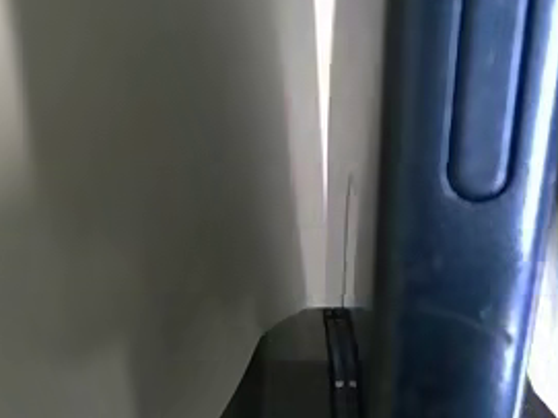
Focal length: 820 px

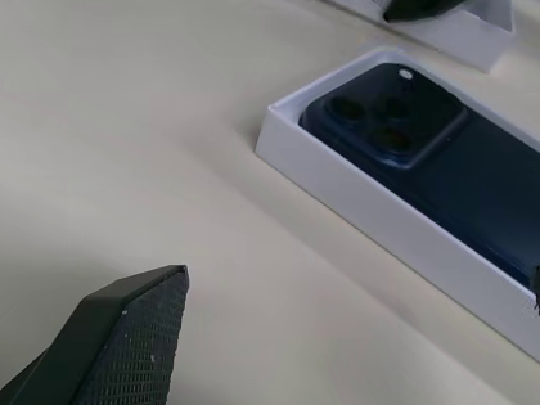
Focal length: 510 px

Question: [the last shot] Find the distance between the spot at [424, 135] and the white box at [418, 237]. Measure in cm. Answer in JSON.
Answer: {"answer_cm": 4.6}

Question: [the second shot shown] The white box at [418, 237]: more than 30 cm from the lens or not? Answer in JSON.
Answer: {"answer": false}

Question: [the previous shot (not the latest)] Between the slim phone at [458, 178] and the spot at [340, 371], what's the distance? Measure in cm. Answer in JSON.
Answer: {"answer_cm": 2.7}

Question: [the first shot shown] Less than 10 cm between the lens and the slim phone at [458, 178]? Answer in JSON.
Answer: {"answer": true}

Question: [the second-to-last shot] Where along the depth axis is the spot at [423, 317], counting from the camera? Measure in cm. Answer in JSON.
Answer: {"answer_cm": 5.5}

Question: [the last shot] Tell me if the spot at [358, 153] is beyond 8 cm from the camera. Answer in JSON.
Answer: {"answer": true}

